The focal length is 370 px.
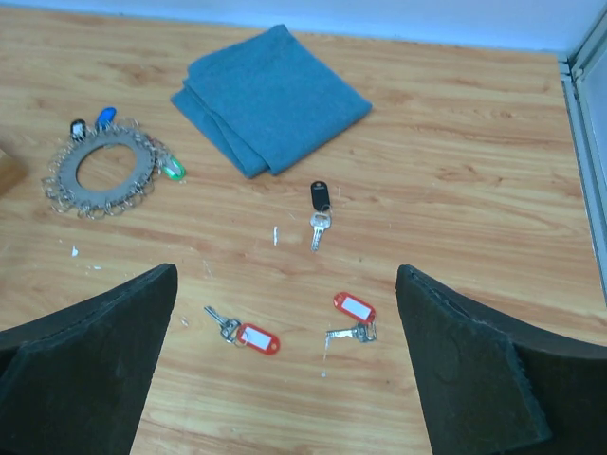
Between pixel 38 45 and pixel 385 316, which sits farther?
pixel 38 45

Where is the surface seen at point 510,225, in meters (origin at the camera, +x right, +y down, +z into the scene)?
(0.259, 0.000, 0.452)

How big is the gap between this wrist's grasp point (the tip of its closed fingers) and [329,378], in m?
0.266

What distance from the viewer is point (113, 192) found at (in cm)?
49.6

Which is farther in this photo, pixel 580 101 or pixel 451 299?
pixel 580 101

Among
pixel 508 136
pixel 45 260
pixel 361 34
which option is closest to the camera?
pixel 45 260

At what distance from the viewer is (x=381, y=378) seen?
0.372m

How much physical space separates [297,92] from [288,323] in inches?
13.50

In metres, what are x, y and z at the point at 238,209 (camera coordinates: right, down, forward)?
(-0.080, -0.020, 0.478)

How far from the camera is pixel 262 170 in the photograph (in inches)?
19.49

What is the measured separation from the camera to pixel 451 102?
0.557 m

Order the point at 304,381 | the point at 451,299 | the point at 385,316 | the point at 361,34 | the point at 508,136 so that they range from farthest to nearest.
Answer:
the point at 361,34
the point at 508,136
the point at 385,316
the point at 304,381
the point at 451,299

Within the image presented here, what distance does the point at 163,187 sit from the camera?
1.646ft

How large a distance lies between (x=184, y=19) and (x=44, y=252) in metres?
0.498

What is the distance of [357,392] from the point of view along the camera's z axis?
36.7 centimetres

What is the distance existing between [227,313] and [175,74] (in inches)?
16.77

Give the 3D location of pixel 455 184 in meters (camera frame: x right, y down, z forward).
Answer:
(0.204, -0.054, 0.484)

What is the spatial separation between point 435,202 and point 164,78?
476mm

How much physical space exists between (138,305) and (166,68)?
613 mm

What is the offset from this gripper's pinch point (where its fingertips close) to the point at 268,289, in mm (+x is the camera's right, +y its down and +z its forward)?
(-30, 54, 275)

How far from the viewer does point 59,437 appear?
79 mm

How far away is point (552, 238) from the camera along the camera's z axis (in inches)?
17.32

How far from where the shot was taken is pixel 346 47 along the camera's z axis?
631mm

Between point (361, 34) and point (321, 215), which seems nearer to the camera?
point (321, 215)

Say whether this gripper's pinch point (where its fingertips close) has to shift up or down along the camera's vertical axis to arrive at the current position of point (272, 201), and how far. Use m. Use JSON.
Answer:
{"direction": "up", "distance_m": 0.050}

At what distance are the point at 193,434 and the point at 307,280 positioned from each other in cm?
19.4

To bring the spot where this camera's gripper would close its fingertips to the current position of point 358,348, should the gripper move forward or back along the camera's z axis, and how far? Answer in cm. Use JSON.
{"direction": "forward", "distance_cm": 23.9}
